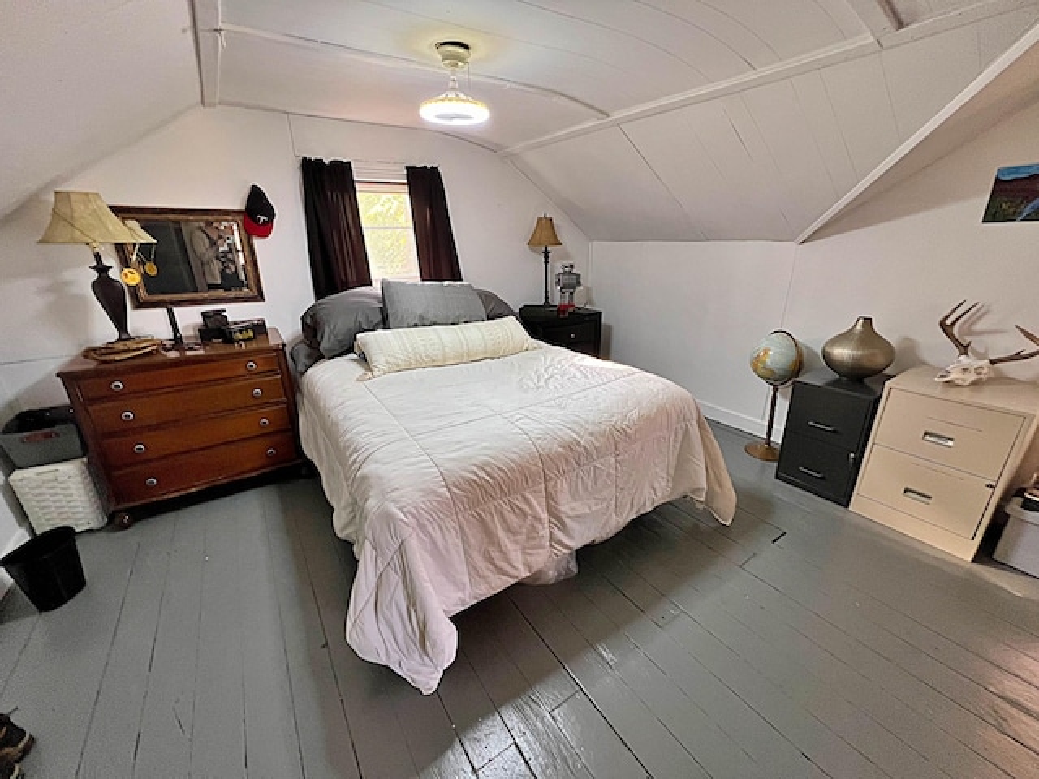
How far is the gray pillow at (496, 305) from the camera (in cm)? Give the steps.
Endpoints: (476, 287), (516, 315)
True size ≈ 32.2 cm
Size in the image = √((516 - 476)² + (315 - 287)²) = 49 px
Focal length ≈ 440 px
Distance from the camera = focal length × true size / size in the image = 440 × 32.2 / 49 = 289.1 cm
